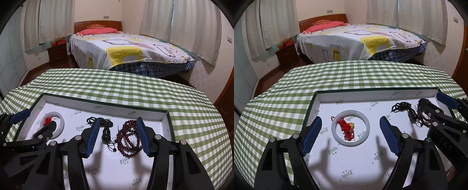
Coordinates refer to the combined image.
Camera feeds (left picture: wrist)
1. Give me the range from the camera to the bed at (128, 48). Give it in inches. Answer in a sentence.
It's about 16.8 in away.
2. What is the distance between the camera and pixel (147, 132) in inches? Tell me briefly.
Roughly 3.4 in from the viewpoint.
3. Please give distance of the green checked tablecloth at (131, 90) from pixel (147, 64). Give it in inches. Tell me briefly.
Close to 13.2 in.
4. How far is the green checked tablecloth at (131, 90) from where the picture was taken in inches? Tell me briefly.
Maybe 11.4 in.
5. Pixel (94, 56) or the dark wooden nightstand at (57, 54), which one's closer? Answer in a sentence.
I'd say pixel (94, 56).
